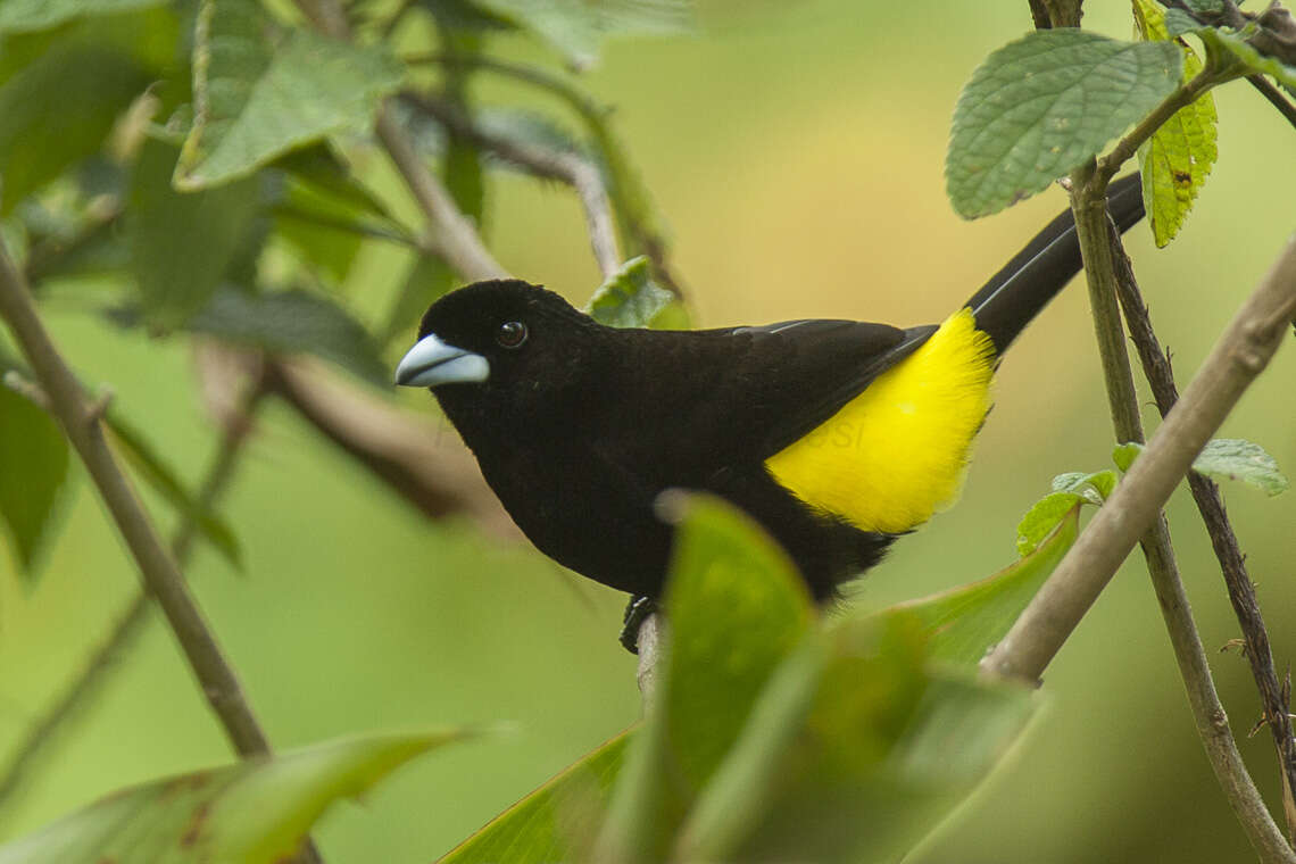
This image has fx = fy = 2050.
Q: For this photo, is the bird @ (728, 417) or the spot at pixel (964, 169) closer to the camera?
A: The spot at pixel (964, 169).
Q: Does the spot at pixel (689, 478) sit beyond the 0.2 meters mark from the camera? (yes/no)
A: Yes
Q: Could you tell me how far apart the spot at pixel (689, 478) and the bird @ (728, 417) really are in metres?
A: The distance is about 0.016 meters.
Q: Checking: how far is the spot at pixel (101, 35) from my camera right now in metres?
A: Roughly 0.452 meters from the viewpoint.
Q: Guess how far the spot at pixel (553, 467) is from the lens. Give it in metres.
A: About 0.425 meters.
